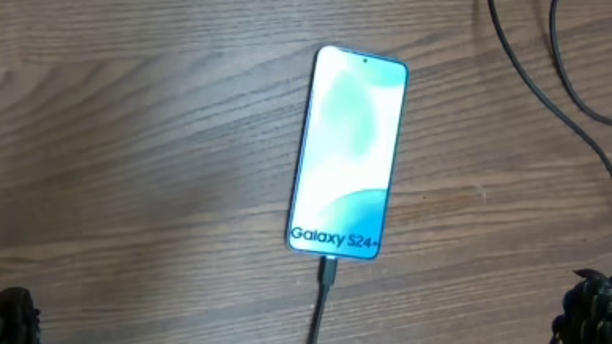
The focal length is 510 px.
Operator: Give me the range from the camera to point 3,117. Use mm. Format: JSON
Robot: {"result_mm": 344}
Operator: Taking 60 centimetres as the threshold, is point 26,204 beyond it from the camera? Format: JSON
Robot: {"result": false}
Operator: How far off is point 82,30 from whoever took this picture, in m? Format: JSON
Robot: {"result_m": 0.352}
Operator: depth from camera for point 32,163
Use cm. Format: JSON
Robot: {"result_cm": 35.1}
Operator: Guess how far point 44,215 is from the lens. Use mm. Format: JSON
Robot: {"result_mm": 355}
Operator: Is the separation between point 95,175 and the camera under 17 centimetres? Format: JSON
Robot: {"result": false}
